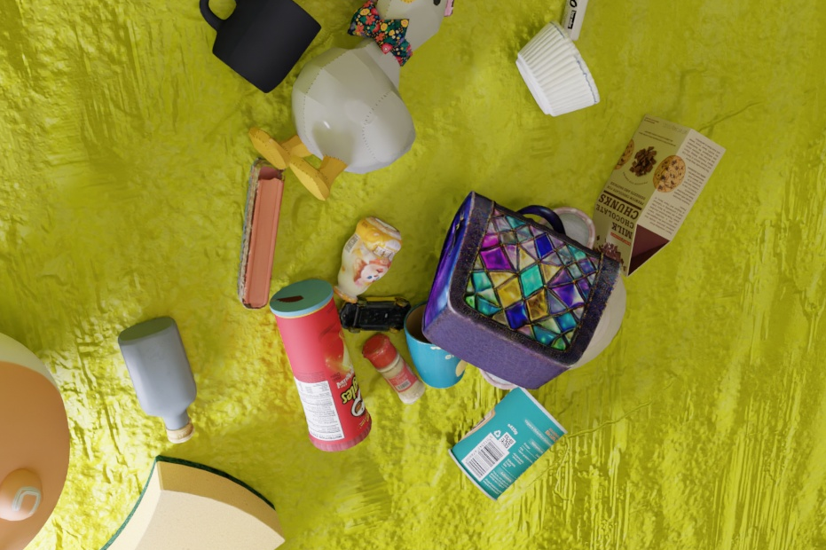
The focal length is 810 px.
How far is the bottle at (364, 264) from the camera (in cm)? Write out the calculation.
Opposite edges: (387, 223), (342, 299)
True span ≈ 11.1 cm
Span in the image = sqrt((387 - 342)^2 + (299 - 223)^2) = 88 px
Distance from the camera = focal length * true span / span in the image = 810 * 11.1 / 88 = 102.2 cm
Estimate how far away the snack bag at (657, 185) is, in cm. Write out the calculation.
Opposite edges: (706, 136), (624, 273)
True span ≈ 21.7 cm
Span in the image = sqrt((706 - 624)^2 + (273 - 136)^2) = 160 px
Distance from the camera = focal length * true span / span in the image = 810 * 21.7 / 160 = 109.9 cm
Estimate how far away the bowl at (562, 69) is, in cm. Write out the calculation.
Opposite edges: (544, 26), (589, 106)
True span ≈ 11.3 cm
Span in the image = sqrt((589 - 544)^2 + (106 - 26)^2) = 92 px
Distance from the camera = focal length * true span / span in the image = 810 * 11.3 / 92 = 99.5 cm
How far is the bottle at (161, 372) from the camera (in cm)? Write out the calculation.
Opposite edges: (143, 321), (183, 442)
True span ≈ 15.9 cm
Span in the image = sqrt((183 - 143)^2 + (442 - 321)^2) = 127 px
Distance from the camera = focal length * true span / span in the image = 810 * 15.9 / 127 = 101.4 cm
